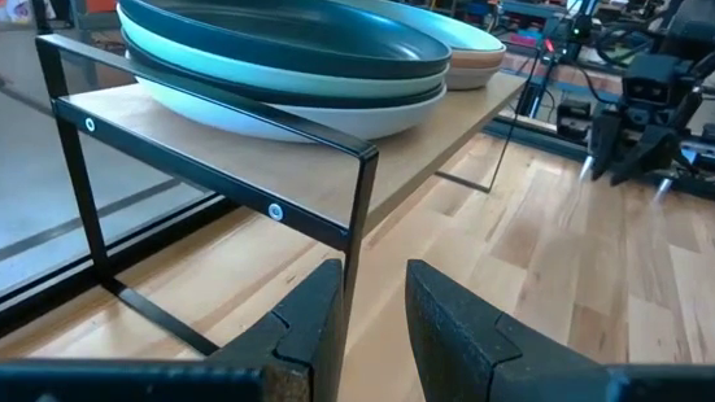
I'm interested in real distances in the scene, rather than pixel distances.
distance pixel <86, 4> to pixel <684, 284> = 380.1 cm
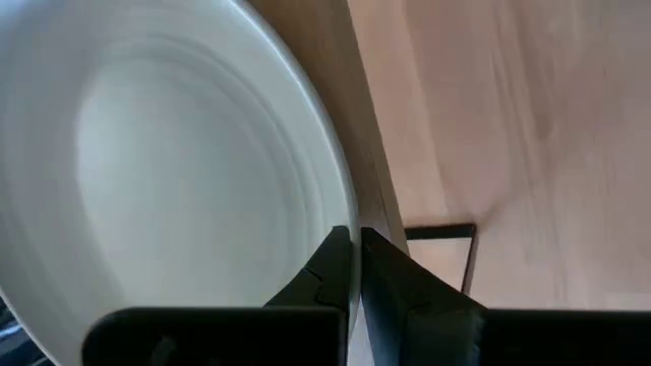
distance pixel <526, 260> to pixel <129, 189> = 25.5 cm
